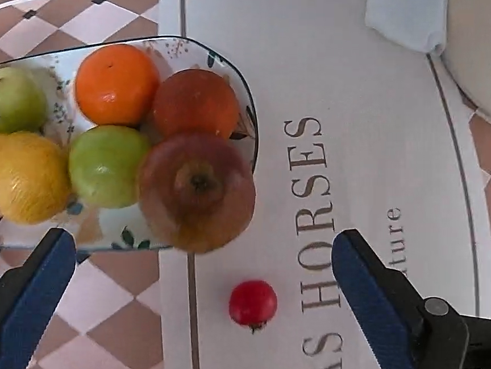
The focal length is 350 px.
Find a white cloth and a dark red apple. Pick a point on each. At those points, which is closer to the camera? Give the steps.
White cloth: at (408, 17), depth ≈ 27.4 cm
Dark red apple: at (196, 187), depth ≈ 16.1 cm
Depths: 16.1 < 27.4
Closer to the camera: dark red apple
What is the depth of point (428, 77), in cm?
26.4
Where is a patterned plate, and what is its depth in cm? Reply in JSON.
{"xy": [95, 228], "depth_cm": 22.8}
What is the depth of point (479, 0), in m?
0.198
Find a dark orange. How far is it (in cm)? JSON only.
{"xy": [117, 80], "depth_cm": 22.2}
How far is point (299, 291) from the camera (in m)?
0.217
